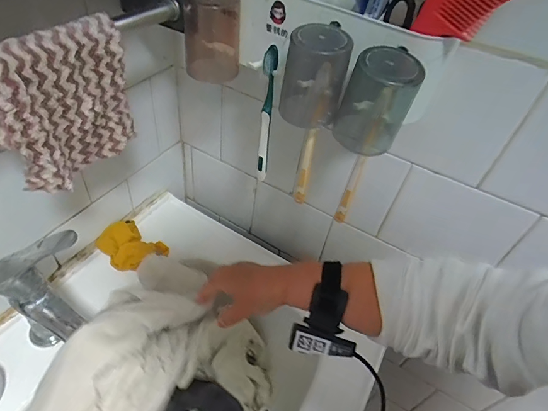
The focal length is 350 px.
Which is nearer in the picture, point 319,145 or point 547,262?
point 547,262

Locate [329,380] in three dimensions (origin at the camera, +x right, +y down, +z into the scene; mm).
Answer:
(71, 227, 471)

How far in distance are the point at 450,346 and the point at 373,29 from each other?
30.0cm

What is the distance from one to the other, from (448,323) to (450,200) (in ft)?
0.654

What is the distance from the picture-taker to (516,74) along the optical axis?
1.131ft

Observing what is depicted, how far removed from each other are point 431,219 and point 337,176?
0.172 meters

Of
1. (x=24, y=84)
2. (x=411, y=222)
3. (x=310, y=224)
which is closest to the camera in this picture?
(x=24, y=84)

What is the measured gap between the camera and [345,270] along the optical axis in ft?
1.339

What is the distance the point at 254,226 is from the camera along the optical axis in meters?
0.739

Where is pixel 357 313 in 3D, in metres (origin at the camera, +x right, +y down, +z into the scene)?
(0.090, 0.116, 0.390)

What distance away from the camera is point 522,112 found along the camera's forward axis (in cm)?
37.4

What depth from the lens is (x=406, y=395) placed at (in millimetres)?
849

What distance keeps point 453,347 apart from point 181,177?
594 mm

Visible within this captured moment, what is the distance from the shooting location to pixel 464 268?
0.372 meters

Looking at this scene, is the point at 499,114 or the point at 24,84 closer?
the point at 24,84

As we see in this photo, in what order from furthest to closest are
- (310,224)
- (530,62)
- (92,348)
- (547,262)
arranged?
1. (310,224)
2. (547,262)
3. (92,348)
4. (530,62)

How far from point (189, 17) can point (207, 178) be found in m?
0.398

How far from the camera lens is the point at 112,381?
1.247 ft

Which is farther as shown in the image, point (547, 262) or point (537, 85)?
point (547, 262)

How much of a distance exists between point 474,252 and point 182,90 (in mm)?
526

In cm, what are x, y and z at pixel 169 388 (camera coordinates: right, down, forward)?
(-11.9, 20.8, 40.8)

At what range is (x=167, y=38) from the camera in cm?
52.7

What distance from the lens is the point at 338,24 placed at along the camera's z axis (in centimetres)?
33.4
